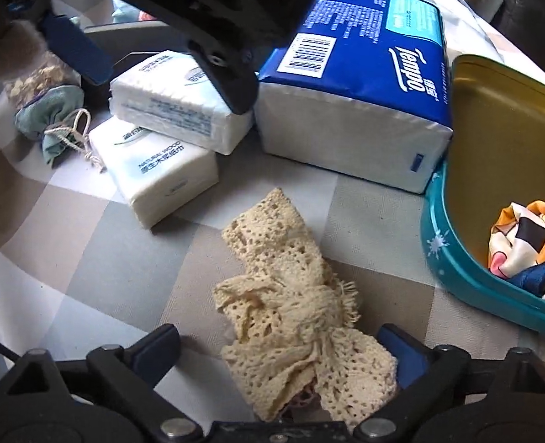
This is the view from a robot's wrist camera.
quick q: the spot at 188,93 farther from cam than the spot at 469,86? Reply YES or NO.
=> NO.
Am I right that the spot at 308,373 is closer to the camera than the spot at 214,353, or not? Reply YES or NO.
=> YES.
is the spot at 82,322 nearer to camera compared to the spot at 20,168
Reply YES or NO.
=> YES.
Camera-to-spot at 284,126 range? [centimetres]
=> 17.4 cm.
